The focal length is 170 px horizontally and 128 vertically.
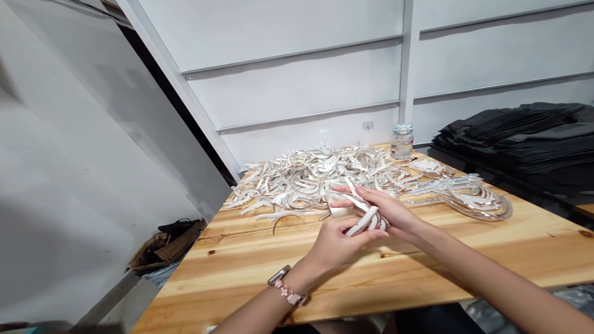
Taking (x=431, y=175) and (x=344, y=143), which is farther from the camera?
(x=344, y=143)

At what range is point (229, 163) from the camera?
3.027 ft

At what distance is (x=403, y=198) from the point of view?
0.438 meters

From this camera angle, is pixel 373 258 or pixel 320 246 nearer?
pixel 320 246

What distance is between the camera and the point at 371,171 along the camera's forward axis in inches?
21.92

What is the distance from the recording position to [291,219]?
45.9 centimetres

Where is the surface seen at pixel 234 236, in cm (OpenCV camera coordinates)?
(-15.1, 22.8, 45.2)

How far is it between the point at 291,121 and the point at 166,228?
1348 mm

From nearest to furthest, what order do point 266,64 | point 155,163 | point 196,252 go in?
point 196,252 → point 266,64 → point 155,163

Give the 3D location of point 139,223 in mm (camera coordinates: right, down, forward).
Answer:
(-1101, 529, 1368)

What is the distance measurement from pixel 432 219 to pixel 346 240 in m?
0.262

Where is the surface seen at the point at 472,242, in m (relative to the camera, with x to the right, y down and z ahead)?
(0.320, 0.184, 0.289)

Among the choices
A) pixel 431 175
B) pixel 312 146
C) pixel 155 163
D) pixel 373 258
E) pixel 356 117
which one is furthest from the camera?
pixel 155 163

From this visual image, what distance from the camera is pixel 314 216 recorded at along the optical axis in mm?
452

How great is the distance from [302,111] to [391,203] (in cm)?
65.9

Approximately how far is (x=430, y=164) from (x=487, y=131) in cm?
23.0

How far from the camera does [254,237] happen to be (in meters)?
0.433

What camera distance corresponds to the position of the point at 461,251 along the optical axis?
8.22 inches

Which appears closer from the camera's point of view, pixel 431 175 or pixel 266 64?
pixel 431 175

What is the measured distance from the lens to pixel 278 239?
41.1 centimetres

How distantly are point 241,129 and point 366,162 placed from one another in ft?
1.995

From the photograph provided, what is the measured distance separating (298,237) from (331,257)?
0.174 m

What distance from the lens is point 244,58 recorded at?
2.184 ft
